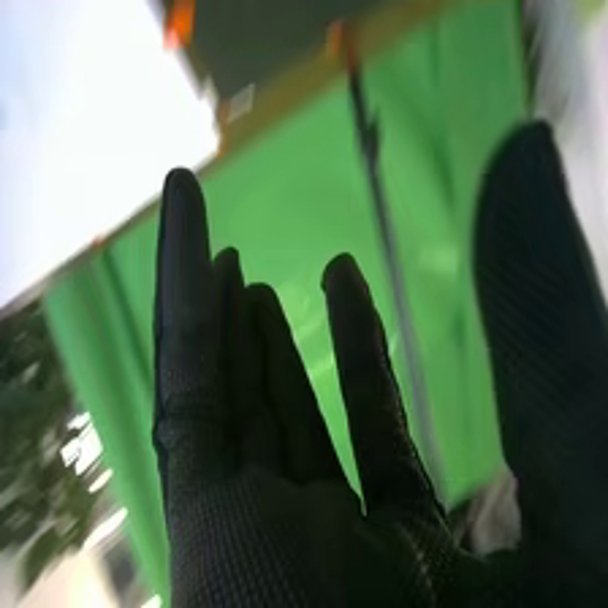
1. Tell me how much more distant the surface at <9, 432> is than the surface at <82, 308>. Report lengths in feet. Tell me briefly.
By about 3.8 feet.
2. If you measured straight from the surface at <82, 308> to the surface at <416, 50> with a ruler, what would you get? Report lengths in feet. Tell me briefly.
I'd say 4.9 feet.
3. camera to the surface at <199, 93> distance pls
Report lengths in feet. Tell me briefly.
The surface at <199, 93> sits about 0.8 feet away.
4. For this image, determine the depth of the surface at <416, 50>. Report lengths in feet. Tell me briefly.
The camera is 4.3 feet from the surface at <416, 50>.
5. Estimate the distance that separates the surface at <9, 432> and the surface at <384, 93>. Report lengths in feet. Tell me briefly.
About 10.0 feet apart.
6. How far away does the surface at <384, 93> sit from the point where this was shot? Report lengths in feet. Tell me briefly.
Approximately 4.3 feet.
7. How far is the surface at <492, 74> from the surface at <156, 500>? Report lengths in feet. Tell me briefly.
Close to 6.0 feet.
